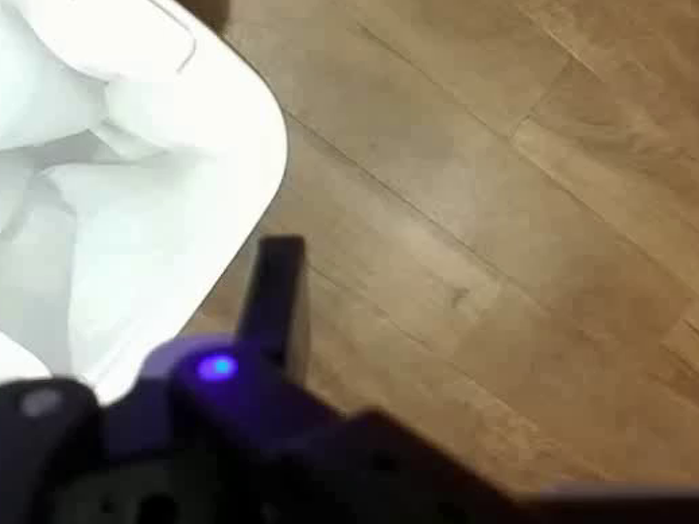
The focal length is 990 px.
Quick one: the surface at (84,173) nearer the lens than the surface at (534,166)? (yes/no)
Yes.
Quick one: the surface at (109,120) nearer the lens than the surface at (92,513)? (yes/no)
No.
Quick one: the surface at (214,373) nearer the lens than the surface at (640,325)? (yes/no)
Yes.
